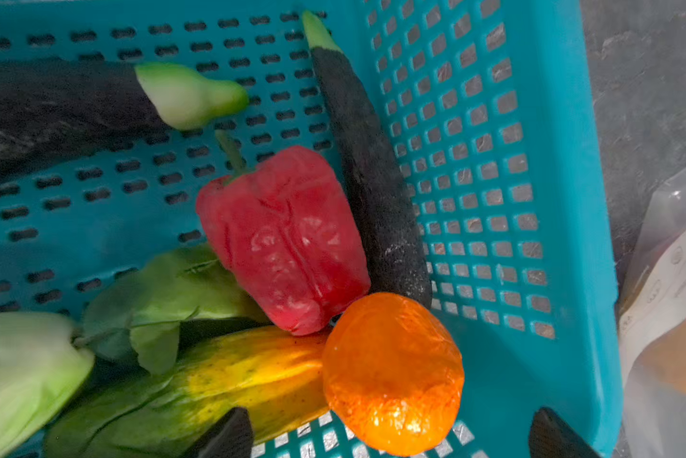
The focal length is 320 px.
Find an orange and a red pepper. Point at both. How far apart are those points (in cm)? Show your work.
Orange: at (391, 373), depth ≈ 11.2 cm
Red pepper: at (282, 236), depth ≈ 11.9 cm
Offset in the image plane ≈ 6.0 cm
Depth offset = 11.9 - 11.2 = 0.7 cm
Distance = sqrt(offset in the image plane^2 + depth offset^2) = sqrt(6.0^2 + 0.7^2) = 6.0 cm
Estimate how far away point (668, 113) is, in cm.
27.3
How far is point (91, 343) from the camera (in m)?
0.13
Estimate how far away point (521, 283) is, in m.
0.14
